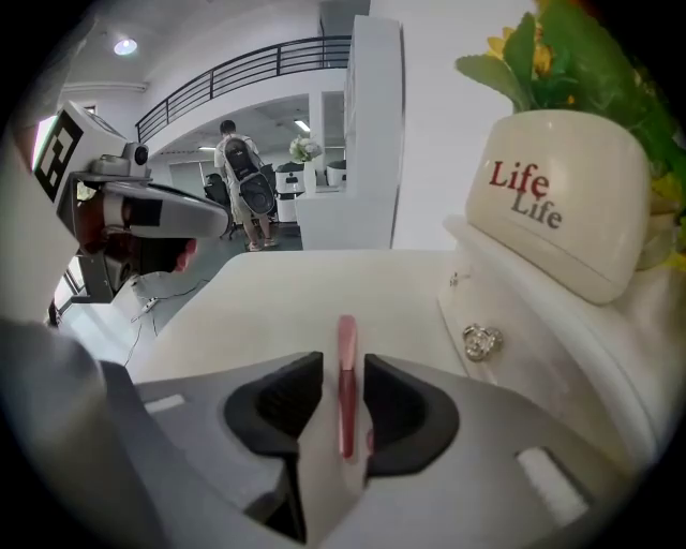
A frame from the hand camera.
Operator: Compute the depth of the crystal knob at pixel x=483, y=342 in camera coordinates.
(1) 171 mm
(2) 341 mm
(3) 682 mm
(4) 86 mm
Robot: (4)
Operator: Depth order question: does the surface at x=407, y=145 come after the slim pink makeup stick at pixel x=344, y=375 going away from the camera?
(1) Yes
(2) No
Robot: (1)
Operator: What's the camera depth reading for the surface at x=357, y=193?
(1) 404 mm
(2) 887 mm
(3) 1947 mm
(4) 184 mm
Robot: (2)
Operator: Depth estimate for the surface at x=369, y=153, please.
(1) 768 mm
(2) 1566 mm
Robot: (1)
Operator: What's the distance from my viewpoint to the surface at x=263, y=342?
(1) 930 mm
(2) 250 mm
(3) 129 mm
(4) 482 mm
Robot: (3)
